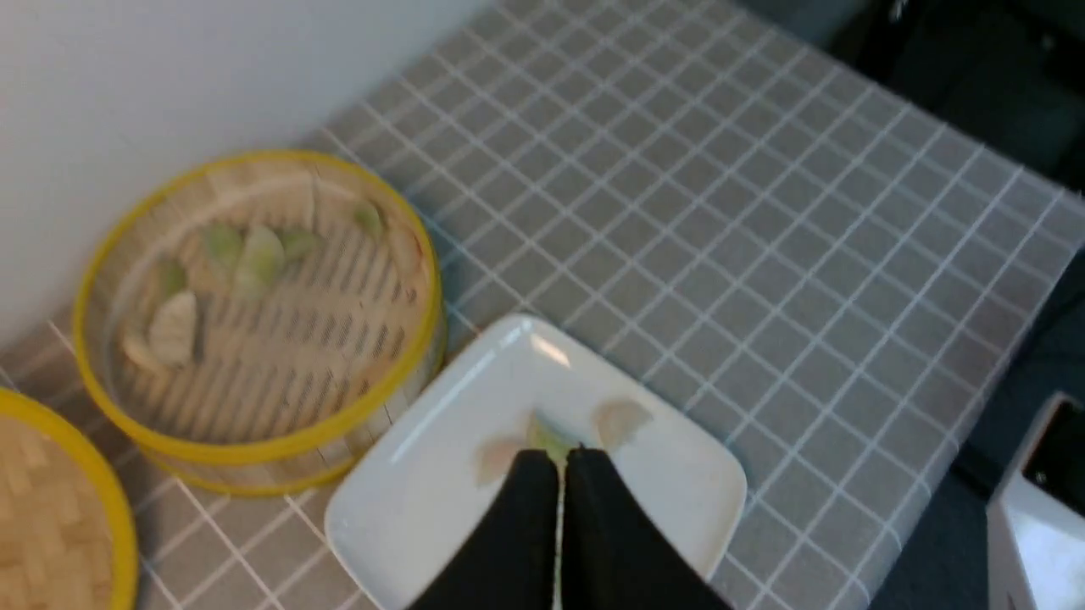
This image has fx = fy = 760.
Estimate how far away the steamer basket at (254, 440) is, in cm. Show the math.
Real size ≈ 26.5 cm
Edge pixels: (141, 448), (383, 181)
Apparent size = √((383 - 141)² + (448 - 181)²) = 360 px
Distance from the camera = focal length × real size / apparent size = 760 × 26.5 / 360 = 55.9 cm
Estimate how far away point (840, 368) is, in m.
0.617
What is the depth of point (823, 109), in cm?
77.7
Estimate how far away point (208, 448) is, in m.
0.499
